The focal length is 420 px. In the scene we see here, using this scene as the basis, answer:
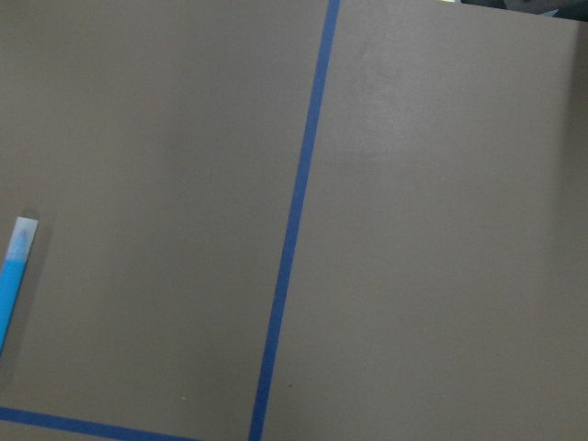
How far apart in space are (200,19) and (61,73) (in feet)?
0.424

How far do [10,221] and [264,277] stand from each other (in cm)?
21.6

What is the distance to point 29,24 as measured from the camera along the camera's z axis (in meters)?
0.369

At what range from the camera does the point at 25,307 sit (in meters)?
0.343

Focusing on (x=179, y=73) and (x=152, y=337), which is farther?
(x=179, y=73)

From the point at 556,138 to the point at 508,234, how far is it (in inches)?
3.76

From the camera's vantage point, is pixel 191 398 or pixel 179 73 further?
pixel 179 73

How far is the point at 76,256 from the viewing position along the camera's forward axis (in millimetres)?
348

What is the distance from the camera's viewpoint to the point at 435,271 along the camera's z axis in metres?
0.351

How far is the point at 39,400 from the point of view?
1.100ft

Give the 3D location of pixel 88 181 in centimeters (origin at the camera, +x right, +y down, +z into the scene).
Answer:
(-17.2, -3.2, 35.5)

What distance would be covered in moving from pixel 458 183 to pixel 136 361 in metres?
0.303

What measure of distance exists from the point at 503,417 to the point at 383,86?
0.950 feet

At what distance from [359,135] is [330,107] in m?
0.035

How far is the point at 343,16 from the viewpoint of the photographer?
1.225 ft

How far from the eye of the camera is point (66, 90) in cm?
36.3

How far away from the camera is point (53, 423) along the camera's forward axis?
0.333m

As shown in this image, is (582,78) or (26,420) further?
(582,78)

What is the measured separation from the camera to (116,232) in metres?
0.351

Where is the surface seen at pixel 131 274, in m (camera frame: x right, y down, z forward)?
(-0.133, 0.045, 0.347)

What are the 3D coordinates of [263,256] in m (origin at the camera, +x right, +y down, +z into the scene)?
(-0.026, 0.031, 0.350)
